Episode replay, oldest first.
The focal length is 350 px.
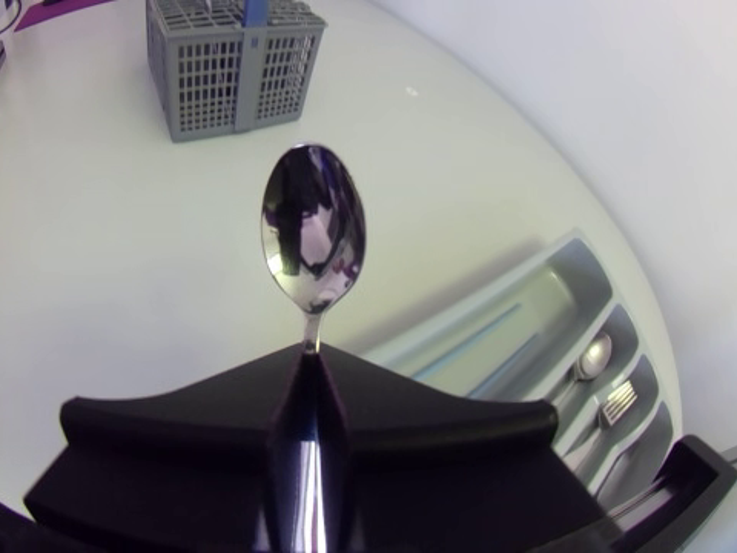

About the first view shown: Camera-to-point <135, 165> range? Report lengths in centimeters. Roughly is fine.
It's roughly 25 centimetres from the lens.

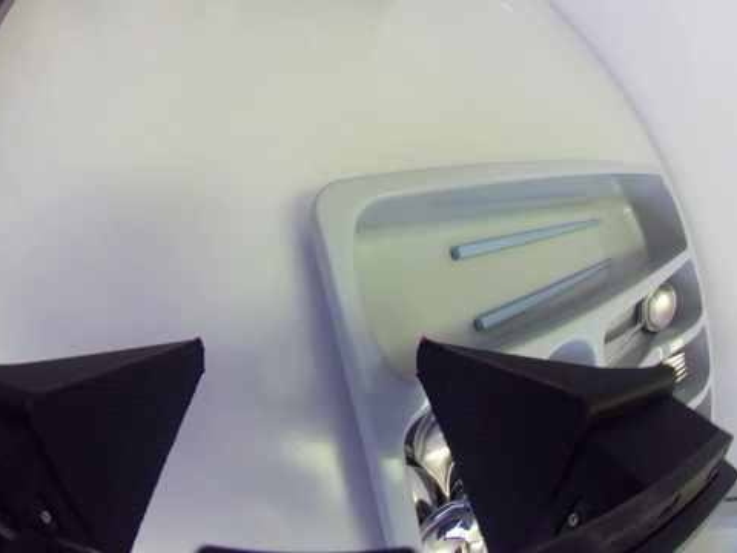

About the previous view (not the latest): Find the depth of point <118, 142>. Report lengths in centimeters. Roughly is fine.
The camera is 26 centimetres from point <118, 142>.

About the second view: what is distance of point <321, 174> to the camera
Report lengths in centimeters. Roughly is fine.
About 17 centimetres.

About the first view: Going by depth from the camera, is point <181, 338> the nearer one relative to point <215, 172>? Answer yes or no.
yes

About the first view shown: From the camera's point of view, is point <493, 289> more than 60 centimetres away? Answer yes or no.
no

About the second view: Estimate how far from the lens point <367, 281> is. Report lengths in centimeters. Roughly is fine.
I'd say 16 centimetres.

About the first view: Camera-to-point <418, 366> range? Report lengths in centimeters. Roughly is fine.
Around 25 centimetres.

